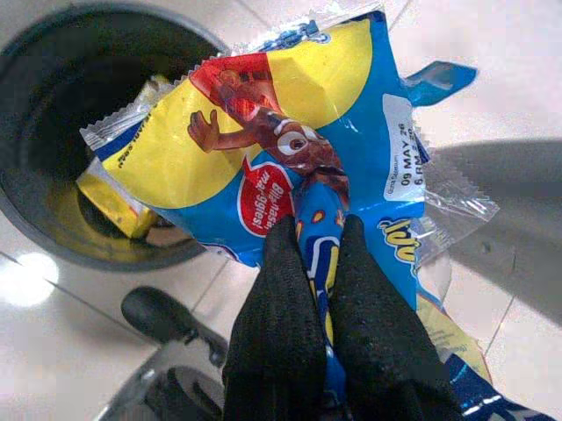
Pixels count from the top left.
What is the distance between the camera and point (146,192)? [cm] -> Around 10.4cm.
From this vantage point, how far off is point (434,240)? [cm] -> Around 12.5cm.
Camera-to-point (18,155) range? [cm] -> Around 34.9cm.
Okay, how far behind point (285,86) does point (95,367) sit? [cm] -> Around 44.7cm.
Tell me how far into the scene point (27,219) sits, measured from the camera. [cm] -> Around 30.8cm.
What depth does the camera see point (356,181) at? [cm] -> Around 10.7cm.
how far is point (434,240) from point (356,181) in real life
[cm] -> Around 4.1cm.
